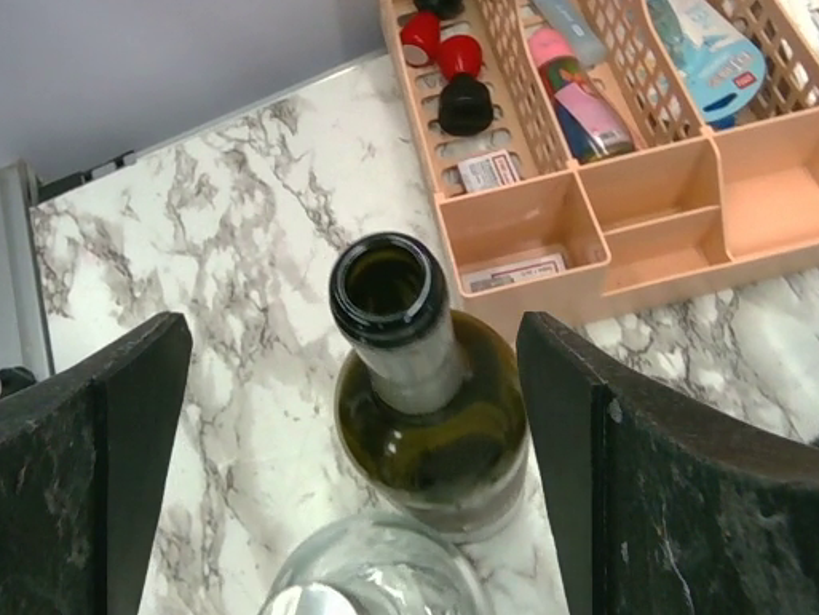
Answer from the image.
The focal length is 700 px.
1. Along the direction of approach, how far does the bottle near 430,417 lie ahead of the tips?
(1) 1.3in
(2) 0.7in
(2) 0.7in
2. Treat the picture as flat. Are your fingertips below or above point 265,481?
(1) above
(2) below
(1) above
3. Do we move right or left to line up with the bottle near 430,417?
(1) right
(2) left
(1) right
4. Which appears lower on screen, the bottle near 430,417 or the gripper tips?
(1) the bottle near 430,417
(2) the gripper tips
(1) the bottle near 430,417
